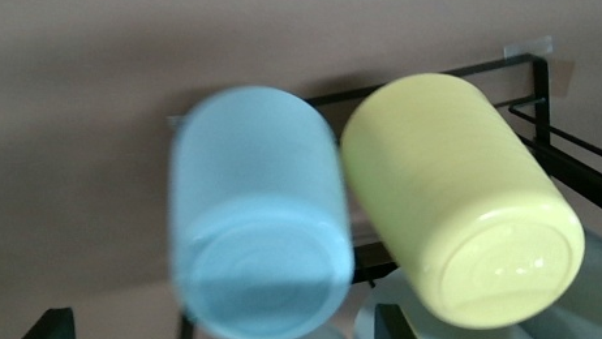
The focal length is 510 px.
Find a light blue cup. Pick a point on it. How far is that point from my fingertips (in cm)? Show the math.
Where the fingertips would meet: pixel (227, 315), depth ≈ 16.4 cm
Light blue cup: pixel (256, 222), depth ≈ 17.1 cm
Forward = object depth - fingertip depth = 17.1 - 16.4 = 0.7 cm
Right of the fingertips ≈ 0.9 cm
Down from the fingertips ≈ -2.9 cm
Straight-line distance = sqrt(forward^2 + right^2 + down^2) = sqrt(0.7^2 + 0.9^2 + (-2.9)^2) = 3.1 cm
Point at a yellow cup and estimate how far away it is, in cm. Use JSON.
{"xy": [459, 197], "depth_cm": 16.3}
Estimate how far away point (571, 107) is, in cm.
32.7
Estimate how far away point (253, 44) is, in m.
0.298
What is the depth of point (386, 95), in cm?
22.0
